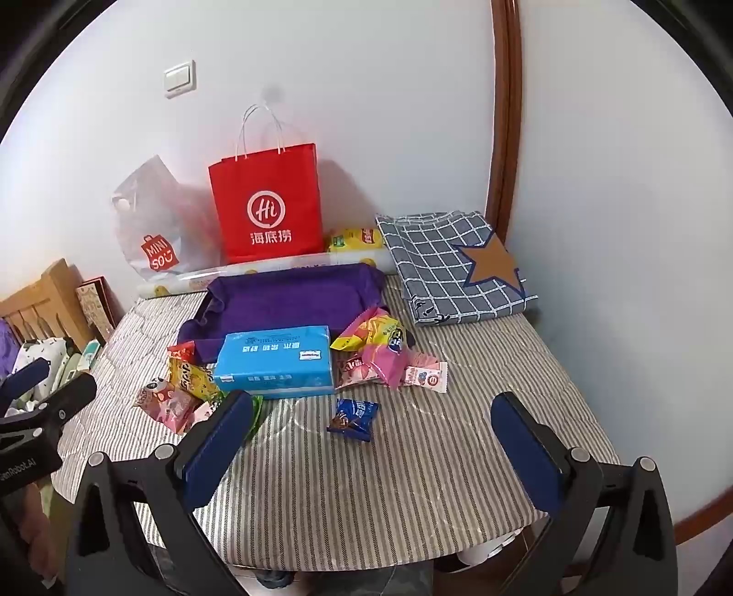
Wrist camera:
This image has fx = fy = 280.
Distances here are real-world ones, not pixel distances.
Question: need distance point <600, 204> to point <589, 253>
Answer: 10.1 centimetres

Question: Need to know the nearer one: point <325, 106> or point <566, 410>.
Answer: point <566, 410>

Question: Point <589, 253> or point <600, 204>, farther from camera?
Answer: point <589, 253>

